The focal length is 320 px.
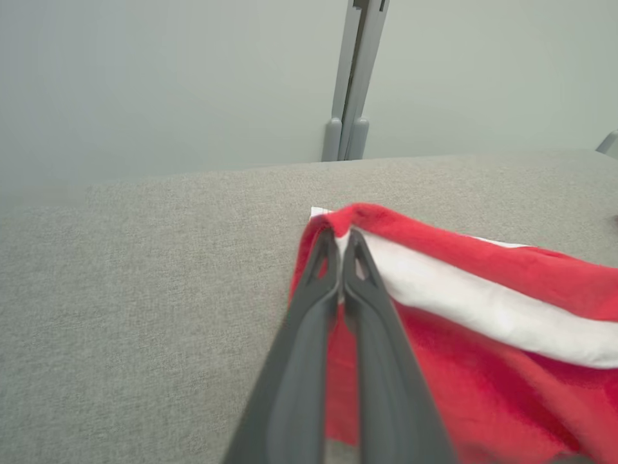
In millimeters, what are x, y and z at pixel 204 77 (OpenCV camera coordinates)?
(-197, -293, 596)

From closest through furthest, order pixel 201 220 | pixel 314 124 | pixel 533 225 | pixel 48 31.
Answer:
pixel 201 220 → pixel 533 225 → pixel 48 31 → pixel 314 124

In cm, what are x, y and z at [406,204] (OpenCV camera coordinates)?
(10.7, -3.0, 33.6)

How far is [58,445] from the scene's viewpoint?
0.577ft

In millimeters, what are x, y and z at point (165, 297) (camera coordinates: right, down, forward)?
(-105, 48, 239)

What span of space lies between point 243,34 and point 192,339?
549 millimetres

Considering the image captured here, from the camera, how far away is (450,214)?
1.099ft

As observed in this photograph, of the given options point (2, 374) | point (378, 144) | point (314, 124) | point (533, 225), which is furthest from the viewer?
point (378, 144)

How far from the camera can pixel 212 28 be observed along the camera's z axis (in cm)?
54.0

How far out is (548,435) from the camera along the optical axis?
180 mm

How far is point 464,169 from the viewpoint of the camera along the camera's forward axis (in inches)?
16.33

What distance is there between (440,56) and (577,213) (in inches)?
19.22

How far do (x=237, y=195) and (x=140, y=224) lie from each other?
9.2 centimetres

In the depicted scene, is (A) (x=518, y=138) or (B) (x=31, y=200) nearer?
(B) (x=31, y=200)

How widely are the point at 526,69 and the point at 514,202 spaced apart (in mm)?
621

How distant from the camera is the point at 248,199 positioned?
12.79 inches

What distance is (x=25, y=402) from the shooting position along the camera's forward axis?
0.619ft

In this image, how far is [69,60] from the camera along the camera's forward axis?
1.709ft

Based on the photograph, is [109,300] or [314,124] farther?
[314,124]

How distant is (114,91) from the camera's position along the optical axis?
575mm

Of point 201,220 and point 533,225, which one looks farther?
point 533,225

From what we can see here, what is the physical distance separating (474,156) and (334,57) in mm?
360

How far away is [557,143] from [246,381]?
1230 millimetres
